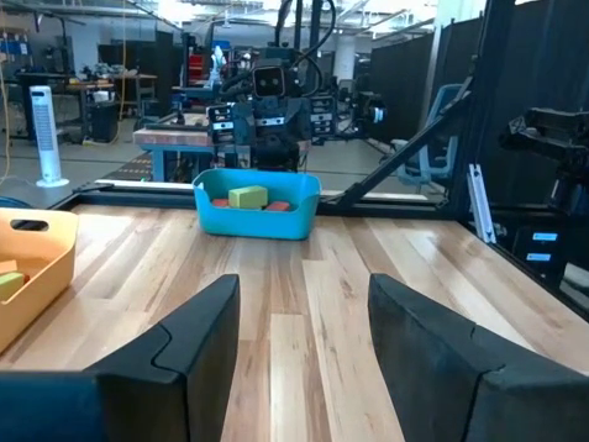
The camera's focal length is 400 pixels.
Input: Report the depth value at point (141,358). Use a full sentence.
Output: In camera coordinates, point (141,358) has a depth of 6.1 cm.
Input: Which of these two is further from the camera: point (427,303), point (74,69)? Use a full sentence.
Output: Comparing point (427,303) with point (74,69), the object at greater depth is point (74,69).
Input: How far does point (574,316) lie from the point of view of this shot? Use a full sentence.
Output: The camera's distance to point (574,316) comes out to 47.8 cm.
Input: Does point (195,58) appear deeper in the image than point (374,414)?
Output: Yes.
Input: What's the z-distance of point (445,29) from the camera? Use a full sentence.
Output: Along the camera's viewing axis, point (445,29) is 354.7 cm out.
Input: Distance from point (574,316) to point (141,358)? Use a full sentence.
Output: The Euclidean distance from point (141,358) to point (574,316) measures 55.1 cm.
